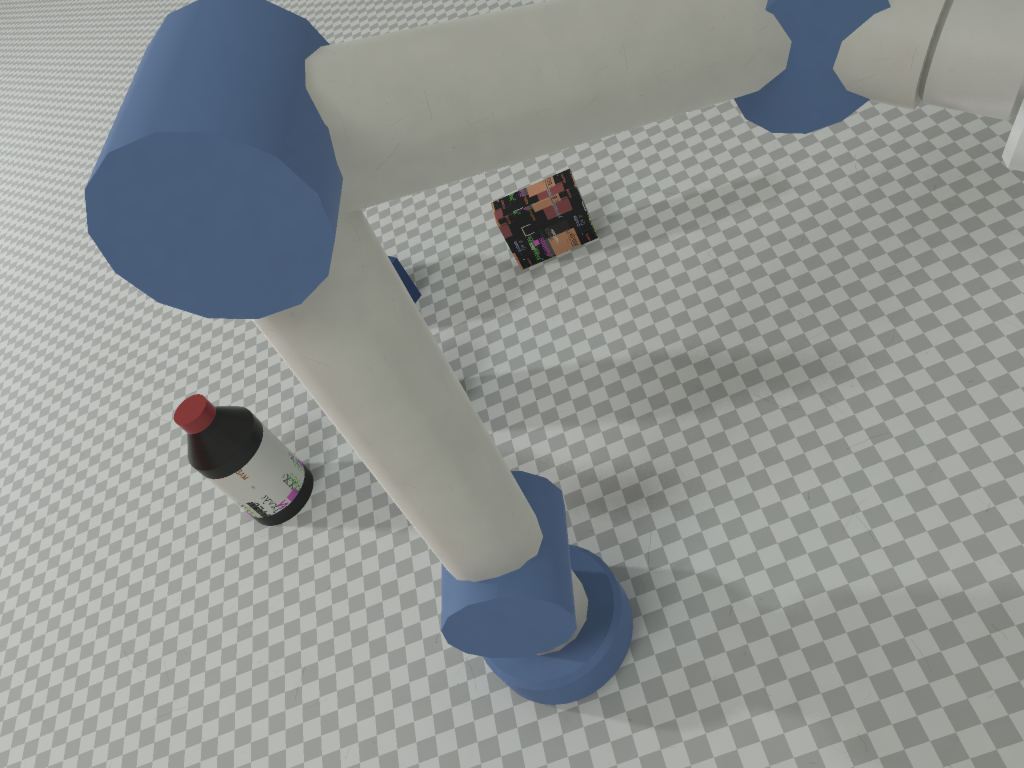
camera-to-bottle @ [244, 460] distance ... 72.3 cm
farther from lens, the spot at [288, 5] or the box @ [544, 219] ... The spot at [288, 5]
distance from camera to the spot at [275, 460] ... 75.0 cm
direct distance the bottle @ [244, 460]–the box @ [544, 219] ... 34.2 cm
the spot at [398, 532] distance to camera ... 72.6 cm
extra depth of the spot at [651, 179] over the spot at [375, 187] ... 54.9 cm
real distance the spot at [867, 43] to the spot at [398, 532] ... 49.2 cm
